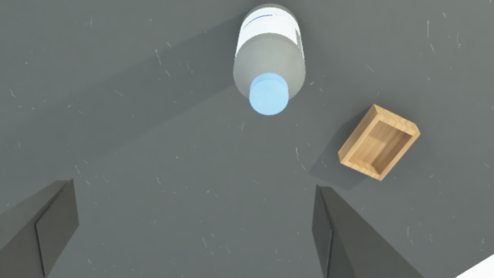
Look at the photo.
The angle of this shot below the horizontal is 57 degrees.
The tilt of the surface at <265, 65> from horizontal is 59 degrees.
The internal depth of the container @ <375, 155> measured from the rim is 1.7 cm.
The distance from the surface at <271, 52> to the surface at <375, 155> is 24.4 cm.
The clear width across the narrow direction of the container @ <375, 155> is 4.6 cm.
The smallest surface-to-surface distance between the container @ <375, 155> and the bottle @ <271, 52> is 11.6 cm.
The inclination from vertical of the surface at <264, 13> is 0 degrees.
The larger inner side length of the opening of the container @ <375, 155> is 6.4 cm.
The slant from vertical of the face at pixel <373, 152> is 90 degrees.
